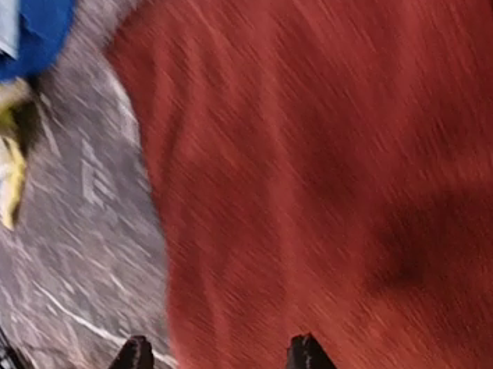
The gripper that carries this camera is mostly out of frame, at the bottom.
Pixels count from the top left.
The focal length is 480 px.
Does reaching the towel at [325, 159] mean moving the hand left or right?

right

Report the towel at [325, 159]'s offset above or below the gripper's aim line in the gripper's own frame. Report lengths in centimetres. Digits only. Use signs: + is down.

-2.3

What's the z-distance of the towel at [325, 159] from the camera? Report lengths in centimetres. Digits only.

12.4

